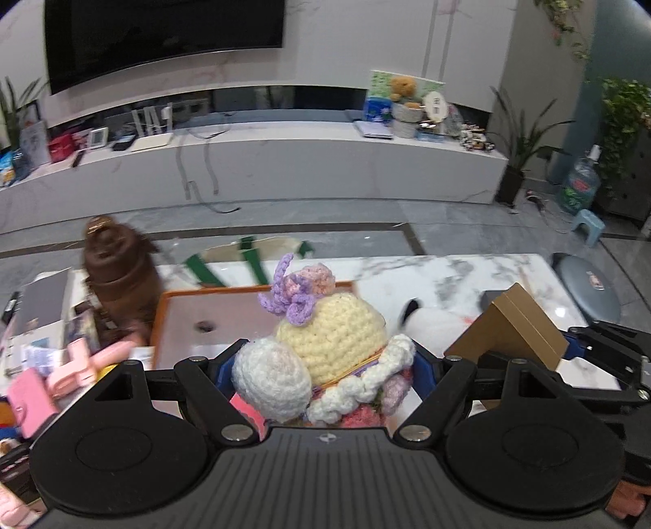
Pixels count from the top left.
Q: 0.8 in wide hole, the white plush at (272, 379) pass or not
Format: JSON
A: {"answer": false}
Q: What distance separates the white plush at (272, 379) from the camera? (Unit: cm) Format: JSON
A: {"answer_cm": 9.7}
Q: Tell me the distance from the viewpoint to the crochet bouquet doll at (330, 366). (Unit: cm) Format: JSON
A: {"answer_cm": 10.8}
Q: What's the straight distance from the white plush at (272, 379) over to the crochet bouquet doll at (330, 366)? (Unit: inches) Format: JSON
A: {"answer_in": 0.9}
